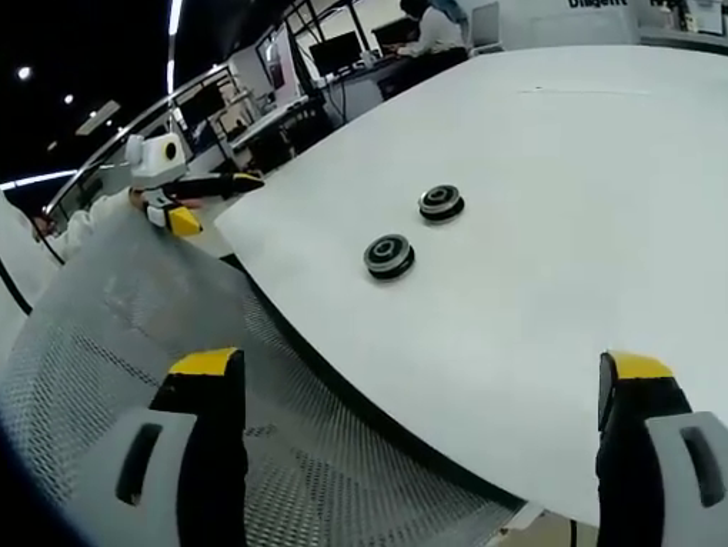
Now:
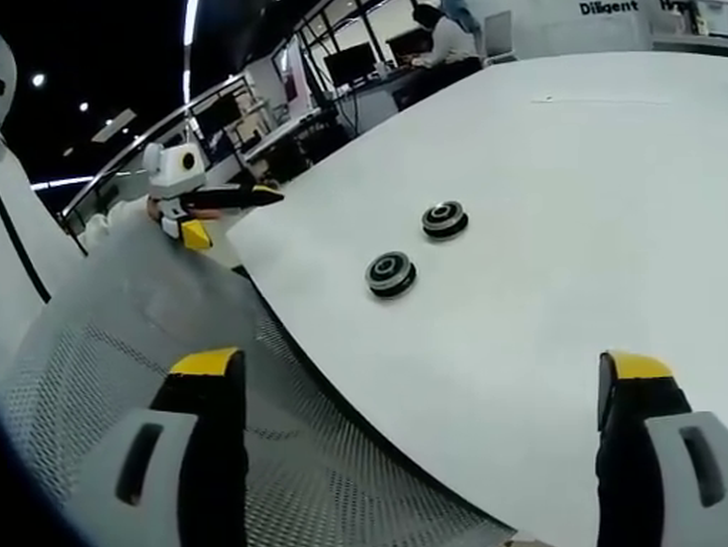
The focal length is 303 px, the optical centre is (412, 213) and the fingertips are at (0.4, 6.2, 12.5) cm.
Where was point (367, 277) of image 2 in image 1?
[366, 259]
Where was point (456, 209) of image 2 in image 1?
[452, 193]
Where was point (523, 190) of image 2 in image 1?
[516, 176]
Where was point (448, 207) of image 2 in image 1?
[445, 191]
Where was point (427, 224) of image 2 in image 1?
[423, 207]
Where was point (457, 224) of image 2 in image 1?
[453, 208]
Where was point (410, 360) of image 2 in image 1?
[413, 342]
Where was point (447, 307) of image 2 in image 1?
[448, 289]
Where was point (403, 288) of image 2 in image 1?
[402, 271]
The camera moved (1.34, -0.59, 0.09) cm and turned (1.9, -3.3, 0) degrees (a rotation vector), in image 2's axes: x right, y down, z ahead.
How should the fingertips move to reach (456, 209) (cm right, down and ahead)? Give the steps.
In image 1: (452, 193)
Lens distortion: small
Corrected for the turn = (452, 193) rotated by (-1.9, 3.3, 0) degrees = (470, 203)
Shift in x = 470 - 456 = 14 px
Pixels from centre = 470 - 412 = 58 px
Depth = (focal length * move right - pixels from centre * move ahead) / shift = (303 * 1.34 - 58 * 0.09) / 14 = (406.02 - 5.22) / 14 = 400.8 / 14 = 28.6 cm
Right of the camera = (x - centre x) * depth / focal length = (456 - 412) * 28.6 / 303 = 4.2 cm
Down from the camera = (y - centre y) * depth / focal length = (209 - 213) * 28.6 / 303 = -0.4 cm
From the fingertips = (right, down, depth) - fingertips = (4.2, -0.4, 28.6) - (0.4, 6.2, 12.5) = (3.8, -6.6, 16.1) cm
If I closed now, would that point be between the fingertips? no
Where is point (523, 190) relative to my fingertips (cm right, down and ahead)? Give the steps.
In image 1: (516, 176)
Lens distortion: small
Corrected for the turn = (516, 176) rotated by (-1.9, 3.3, 0) degrees = (536, 185)
Shift in x = 536 - 523 = 13 px
Pixels from centre = 536 - 412 = 124 px
Depth = (focal length * move right - pixels from centre * move ahead) / shift = (303 * 1.34 - 124 * 0.09) / 13 = (406.02 - 11.16) / 13 = 394.86 / 13 = 30.4 cm
Right of the camera: about 11.7 cm
Down from the camera: about -2.5 cm
From the fingertips = (right, down, depth) - fingertips = (11.7, -2.5, 30.4) - (0.4, 6.2, 12.5) = (11.3, -8.7, 17.9) cm
If I closed now, would that point be between the fingertips? no
